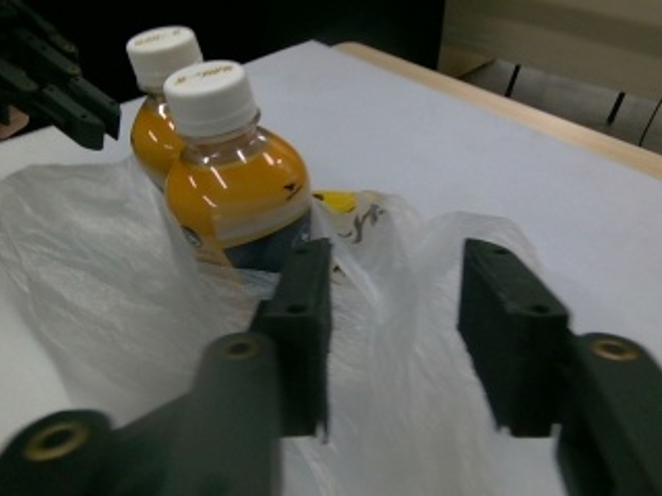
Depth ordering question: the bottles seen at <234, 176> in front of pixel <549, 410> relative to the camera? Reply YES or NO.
NO

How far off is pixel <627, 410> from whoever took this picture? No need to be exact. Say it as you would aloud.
five centimetres

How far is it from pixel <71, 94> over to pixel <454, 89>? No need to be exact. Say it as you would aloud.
forty centimetres

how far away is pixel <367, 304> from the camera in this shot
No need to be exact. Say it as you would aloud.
twenty-seven centimetres

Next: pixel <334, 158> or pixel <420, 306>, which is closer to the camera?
pixel <420, 306>

